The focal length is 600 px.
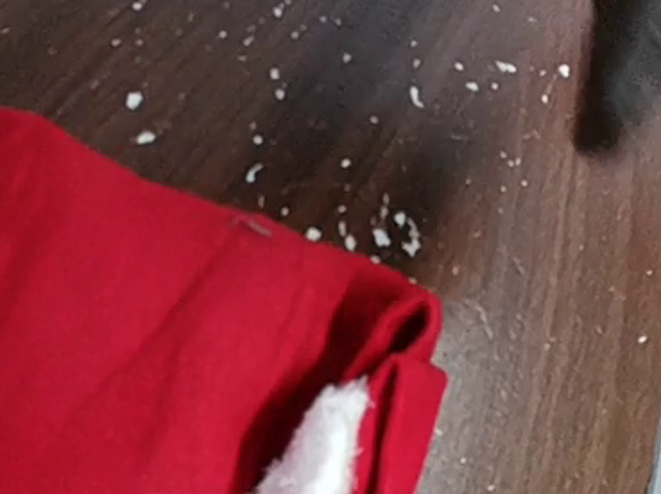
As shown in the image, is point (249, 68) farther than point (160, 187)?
Yes

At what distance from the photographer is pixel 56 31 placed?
12.0 cm

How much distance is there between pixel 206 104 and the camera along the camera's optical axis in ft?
0.422

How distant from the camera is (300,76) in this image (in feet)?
0.471

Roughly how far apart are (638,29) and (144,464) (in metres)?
0.089

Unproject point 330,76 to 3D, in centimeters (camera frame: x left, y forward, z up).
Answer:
(0.0, 14.8, 4.3)

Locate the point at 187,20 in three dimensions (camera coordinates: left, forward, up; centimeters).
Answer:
(3.4, 13.6, 5.5)

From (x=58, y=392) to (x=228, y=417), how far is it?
0.026 m

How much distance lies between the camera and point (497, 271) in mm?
146

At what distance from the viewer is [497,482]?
12.2 centimetres

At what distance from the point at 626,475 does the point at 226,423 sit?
11.3 centimetres

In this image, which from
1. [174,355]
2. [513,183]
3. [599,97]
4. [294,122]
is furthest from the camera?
[513,183]

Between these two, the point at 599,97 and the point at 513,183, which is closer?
the point at 599,97

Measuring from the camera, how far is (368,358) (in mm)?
100

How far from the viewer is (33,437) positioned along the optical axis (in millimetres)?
76

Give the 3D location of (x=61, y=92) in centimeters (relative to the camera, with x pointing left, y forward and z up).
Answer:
(5.6, 11.5, 3.3)

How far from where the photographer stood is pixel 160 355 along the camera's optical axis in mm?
90

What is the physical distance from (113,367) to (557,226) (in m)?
0.127

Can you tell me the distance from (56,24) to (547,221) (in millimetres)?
136

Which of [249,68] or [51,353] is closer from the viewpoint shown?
[51,353]

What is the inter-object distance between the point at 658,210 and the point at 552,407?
100mm

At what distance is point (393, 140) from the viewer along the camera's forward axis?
0.486 feet

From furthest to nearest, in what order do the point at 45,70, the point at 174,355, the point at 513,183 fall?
the point at 513,183 → the point at 45,70 → the point at 174,355
